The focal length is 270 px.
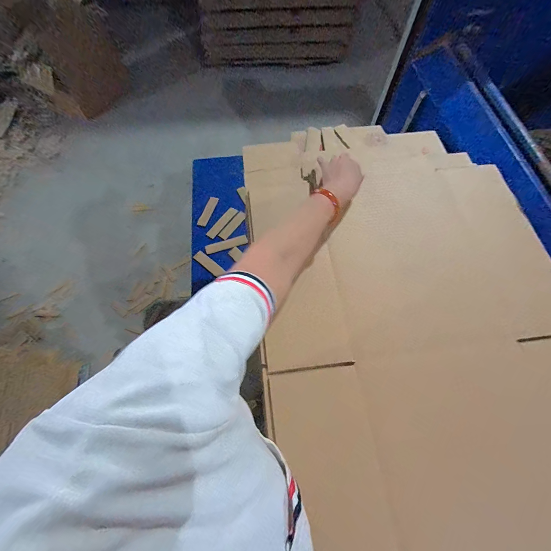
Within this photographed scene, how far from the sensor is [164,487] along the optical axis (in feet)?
0.508

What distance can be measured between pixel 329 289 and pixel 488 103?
0.677 m

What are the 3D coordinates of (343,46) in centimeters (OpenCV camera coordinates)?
(54.0, -181.8, 214.1)

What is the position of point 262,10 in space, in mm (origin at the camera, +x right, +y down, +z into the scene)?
(-90, -1847, 1876)

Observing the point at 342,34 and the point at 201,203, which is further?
the point at 342,34

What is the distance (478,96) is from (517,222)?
40.5cm

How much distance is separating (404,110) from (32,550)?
1094 mm

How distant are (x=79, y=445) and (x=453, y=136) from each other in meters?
0.965

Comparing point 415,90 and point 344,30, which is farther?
point 344,30

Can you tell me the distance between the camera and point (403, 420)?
16.20 inches

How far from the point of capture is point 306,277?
19.01 inches

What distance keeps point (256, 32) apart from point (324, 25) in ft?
1.692

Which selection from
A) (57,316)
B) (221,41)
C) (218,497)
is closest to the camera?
(218,497)

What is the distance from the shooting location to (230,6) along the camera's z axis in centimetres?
182.2

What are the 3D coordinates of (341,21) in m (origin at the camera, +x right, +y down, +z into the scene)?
(0.492, -1.902, 2.023)

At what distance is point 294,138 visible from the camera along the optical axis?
28.33 inches

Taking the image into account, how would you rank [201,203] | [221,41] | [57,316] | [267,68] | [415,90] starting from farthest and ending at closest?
[267,68], [221,41], [57,316], [201,203], [415,90]

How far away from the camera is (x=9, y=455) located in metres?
0.154

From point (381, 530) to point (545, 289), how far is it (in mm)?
469

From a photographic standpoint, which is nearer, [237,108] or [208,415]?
[208,415]

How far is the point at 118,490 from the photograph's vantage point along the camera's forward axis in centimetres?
13.9

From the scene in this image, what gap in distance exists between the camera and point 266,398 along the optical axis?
412 millimetres

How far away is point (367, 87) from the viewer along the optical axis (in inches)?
89.89
